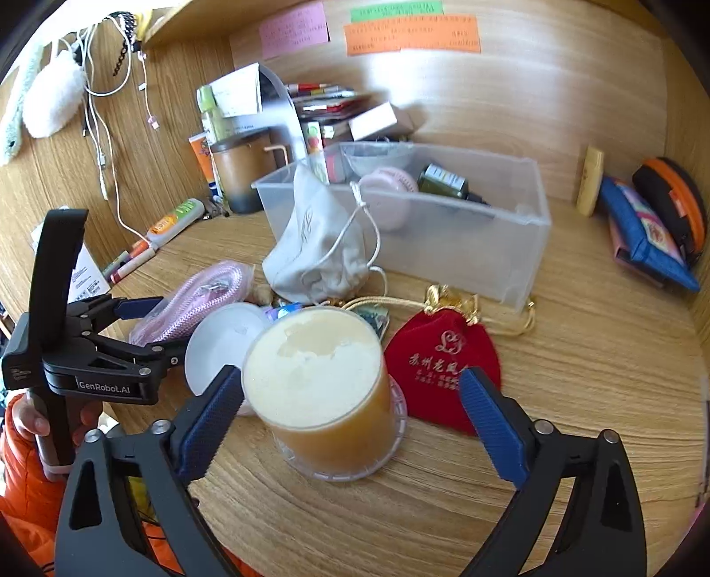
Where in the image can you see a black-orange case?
(675, 200)

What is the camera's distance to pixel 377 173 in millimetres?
238

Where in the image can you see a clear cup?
(320,391)

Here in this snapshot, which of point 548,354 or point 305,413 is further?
point 548,354

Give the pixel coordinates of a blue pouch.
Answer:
(644, 235)

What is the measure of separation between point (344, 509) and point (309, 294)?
0.144 metres

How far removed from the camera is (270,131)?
1.125ft

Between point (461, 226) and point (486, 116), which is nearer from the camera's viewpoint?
point (461, 226)

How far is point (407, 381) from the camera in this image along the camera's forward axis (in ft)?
0.480

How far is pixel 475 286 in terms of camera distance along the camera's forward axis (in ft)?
0.628

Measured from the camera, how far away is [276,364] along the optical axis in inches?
3.70

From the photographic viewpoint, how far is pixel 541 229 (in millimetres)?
129

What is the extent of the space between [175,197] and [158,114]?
162mm

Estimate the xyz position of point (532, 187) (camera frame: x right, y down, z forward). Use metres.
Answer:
(0.166, -0.097, 0.196)

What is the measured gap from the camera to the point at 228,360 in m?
0.140

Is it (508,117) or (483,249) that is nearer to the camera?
(483,249)

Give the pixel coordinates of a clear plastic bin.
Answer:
(462,240)

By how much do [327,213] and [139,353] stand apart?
14.7 centimetres

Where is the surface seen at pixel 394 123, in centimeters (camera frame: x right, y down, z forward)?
(5.9, -22.8, 31.2)

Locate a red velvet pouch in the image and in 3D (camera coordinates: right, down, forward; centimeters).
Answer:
(439, 360), at (4.9, 3.6, 14.3)

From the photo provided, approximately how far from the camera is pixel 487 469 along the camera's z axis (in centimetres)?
10.6

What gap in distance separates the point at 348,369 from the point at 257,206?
1.117ft
